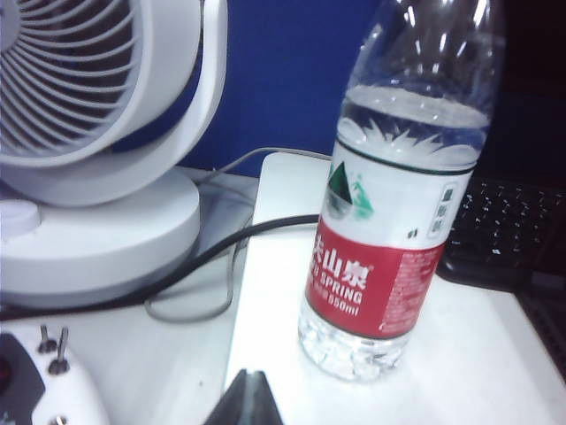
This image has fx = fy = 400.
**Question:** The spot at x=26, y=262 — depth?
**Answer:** 10.7 inches

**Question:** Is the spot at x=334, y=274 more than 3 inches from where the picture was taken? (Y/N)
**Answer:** Y

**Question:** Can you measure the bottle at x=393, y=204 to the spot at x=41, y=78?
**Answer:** 9.4 inches

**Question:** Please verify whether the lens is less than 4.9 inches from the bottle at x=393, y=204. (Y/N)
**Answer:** N

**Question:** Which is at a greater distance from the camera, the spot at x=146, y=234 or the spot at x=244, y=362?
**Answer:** the spot at x=146, y=234

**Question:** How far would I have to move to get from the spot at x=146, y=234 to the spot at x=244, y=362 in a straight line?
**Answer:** 5.8 inches

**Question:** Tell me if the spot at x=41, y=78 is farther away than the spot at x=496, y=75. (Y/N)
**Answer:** Y

